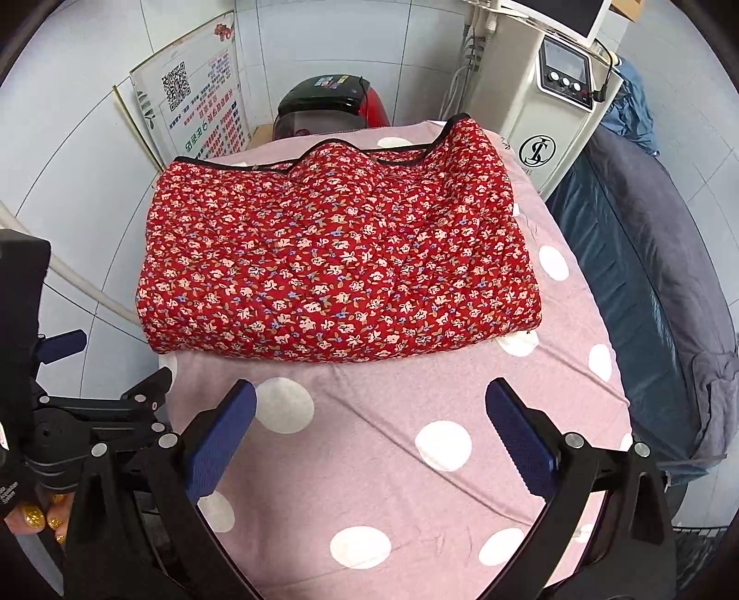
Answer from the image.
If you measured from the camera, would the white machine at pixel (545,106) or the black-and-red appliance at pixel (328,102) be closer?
the white machine

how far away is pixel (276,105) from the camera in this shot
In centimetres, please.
117 cm

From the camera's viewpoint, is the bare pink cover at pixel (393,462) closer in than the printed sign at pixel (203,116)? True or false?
true

